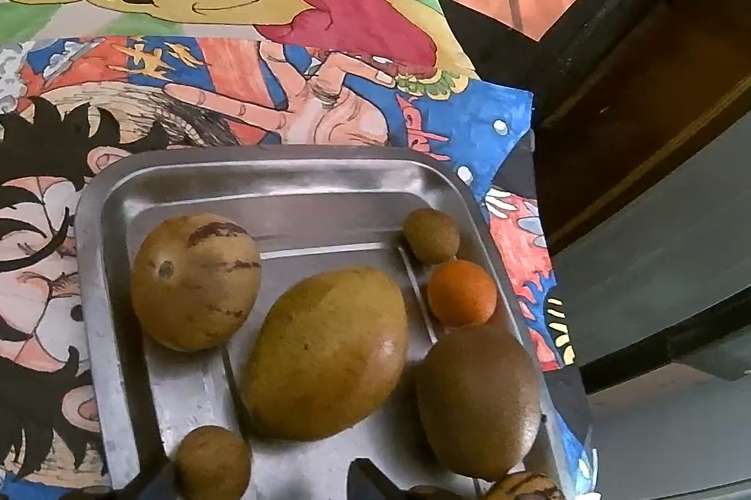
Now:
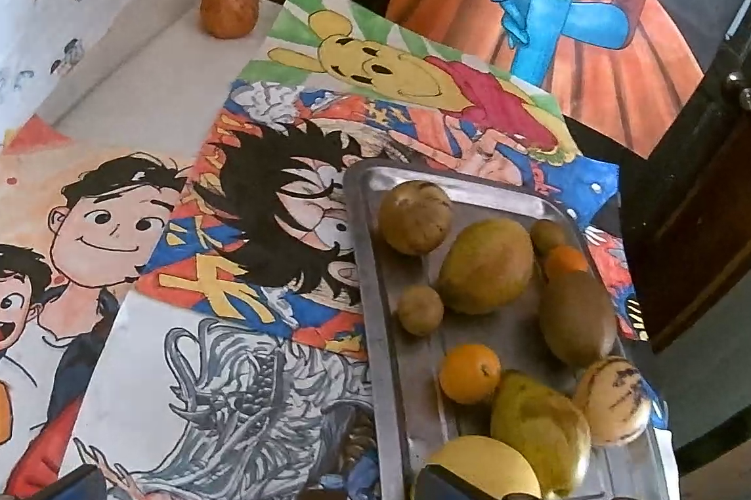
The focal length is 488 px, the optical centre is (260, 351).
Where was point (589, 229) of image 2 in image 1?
[491, 195]
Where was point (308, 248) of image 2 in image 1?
[28, 375]
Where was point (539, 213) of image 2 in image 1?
[416, 187]
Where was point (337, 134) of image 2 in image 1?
[83, 111]
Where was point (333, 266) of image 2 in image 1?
[69, 400]
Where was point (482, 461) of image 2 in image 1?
out of view
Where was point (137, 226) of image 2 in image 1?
out of view
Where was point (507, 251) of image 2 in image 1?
[358, 354]
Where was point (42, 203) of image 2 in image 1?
out of view
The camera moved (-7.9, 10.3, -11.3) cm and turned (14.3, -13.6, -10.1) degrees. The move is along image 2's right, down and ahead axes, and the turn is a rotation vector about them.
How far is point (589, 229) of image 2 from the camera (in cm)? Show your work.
Same point in image 1: (491, 195)
Lens distortion: too large to triangulate
Estimated depth ~ 34.1 cm
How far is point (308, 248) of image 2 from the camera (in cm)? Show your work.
Same point in image 1: (28, 375)
Lens distortion: too large to triangulate
Estimated depth ~ 29.0 cm
